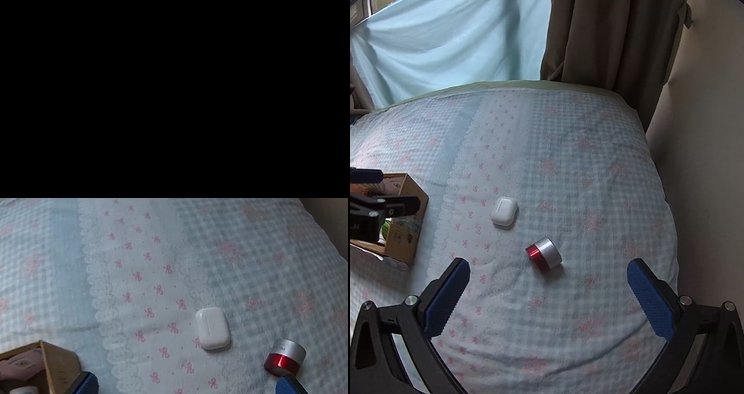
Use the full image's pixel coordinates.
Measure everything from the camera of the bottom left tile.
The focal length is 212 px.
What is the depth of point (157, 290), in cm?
31.3
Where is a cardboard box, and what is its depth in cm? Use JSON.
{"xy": [64, 365], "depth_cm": 21.6}
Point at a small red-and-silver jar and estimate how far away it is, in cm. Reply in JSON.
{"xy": [285, 357], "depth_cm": 25.5}
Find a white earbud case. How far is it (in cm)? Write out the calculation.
Position in the image: (212, 328)
Edges: (207, 307), (217, 350)
Size in pixels = √((217 - 207)² + (350 - 307)²) = 44 px
True size ≈ 6.0 cm
Depth = focal length × true size / size in pixels = 212 × 6.0 / 44 = 28.9 cm
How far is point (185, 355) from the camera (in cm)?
29.0
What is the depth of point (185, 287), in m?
0.32
